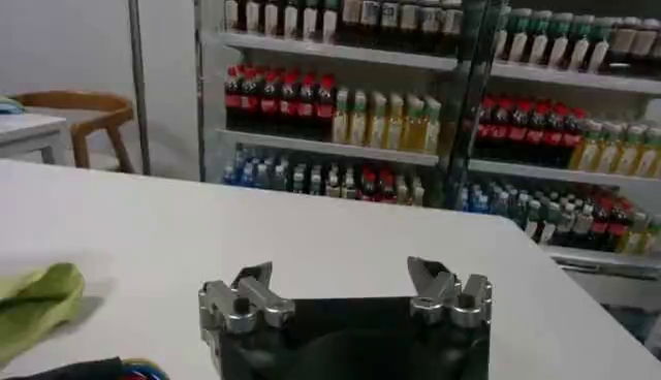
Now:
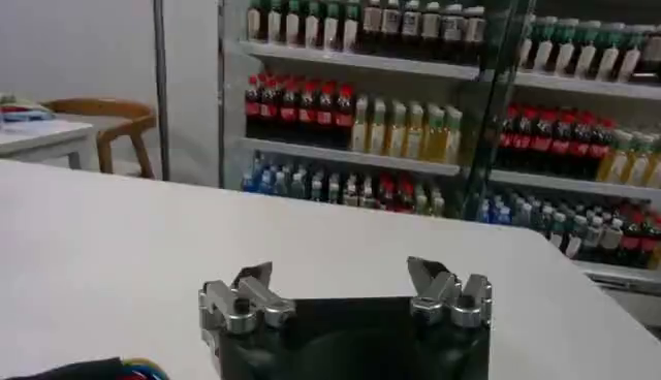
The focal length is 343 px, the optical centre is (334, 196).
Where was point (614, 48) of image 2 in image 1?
[584, 39]
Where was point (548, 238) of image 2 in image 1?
[525, 225]
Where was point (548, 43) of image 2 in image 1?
[523, 35]
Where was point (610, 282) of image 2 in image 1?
[581, 265]
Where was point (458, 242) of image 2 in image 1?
[434, 229]
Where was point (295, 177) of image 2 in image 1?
[277, 169]
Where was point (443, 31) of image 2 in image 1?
[422, 22]
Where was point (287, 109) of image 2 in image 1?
[268, 101]
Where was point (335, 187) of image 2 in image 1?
[317, 178]
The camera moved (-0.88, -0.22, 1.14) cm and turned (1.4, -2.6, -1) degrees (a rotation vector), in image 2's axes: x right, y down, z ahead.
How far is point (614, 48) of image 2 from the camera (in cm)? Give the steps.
Same point in image 1: (584, 39)
Lens distortion: small
Corrected for the turn = (584, 39) rotated by (-1.4, 2.6, 1) degrees = (608, 48)
Shift in x = 608 − 614 = -6 px, too small to triangulate
Depth by eye ≈ 116.1 cm
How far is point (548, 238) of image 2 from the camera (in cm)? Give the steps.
Same point in image 1: (525, 225)
Lens distortion: small
Corrected for the turn = (525, 225) rotated by (-1.4, 2.6, 1) degrees = (546, 238)
Shift in x = 546 − 548 = -2 px, too small to triangulate
Depth by eye ≈ 139.2 cm
